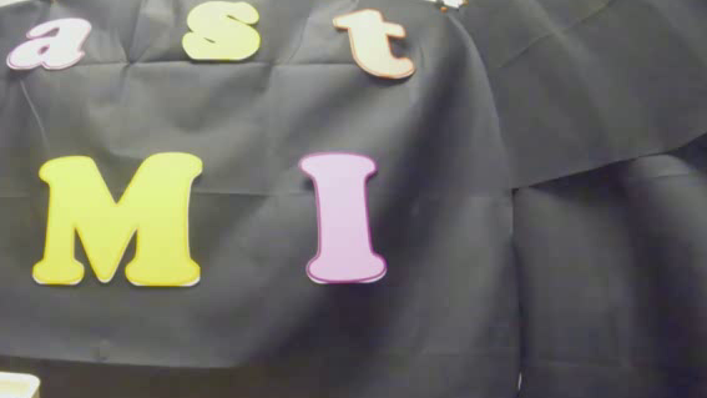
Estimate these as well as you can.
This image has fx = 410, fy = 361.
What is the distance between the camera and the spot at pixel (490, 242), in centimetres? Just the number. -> 87.0
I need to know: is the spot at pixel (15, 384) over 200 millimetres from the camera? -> yes
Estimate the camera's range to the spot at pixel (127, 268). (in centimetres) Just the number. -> 67.1
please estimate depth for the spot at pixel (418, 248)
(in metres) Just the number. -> 0.842
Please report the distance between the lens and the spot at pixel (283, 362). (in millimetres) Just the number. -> 695
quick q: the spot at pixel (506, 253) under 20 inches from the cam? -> no
